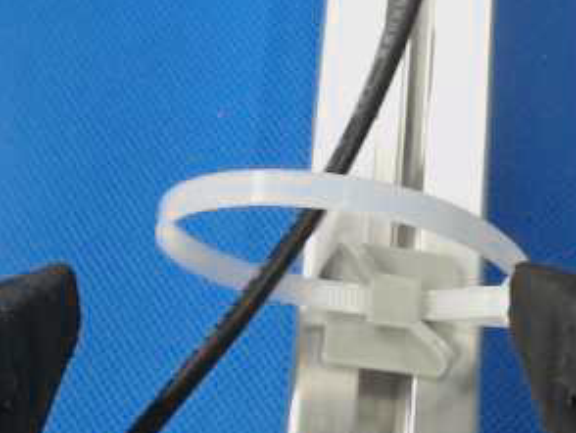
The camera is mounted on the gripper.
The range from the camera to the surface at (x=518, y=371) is 22.6 centimeters.
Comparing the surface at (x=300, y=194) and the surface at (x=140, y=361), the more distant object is the surface at (x=140, y=361).
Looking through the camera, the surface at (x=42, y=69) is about 24.9 centimeters away.
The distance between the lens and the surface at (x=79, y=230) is 23.6 centimeters.
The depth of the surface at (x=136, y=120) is 24.5 centimeters.
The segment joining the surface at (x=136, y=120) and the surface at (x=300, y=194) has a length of 10.2 centimeters.
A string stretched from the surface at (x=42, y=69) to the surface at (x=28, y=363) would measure 12.0 centimeters.
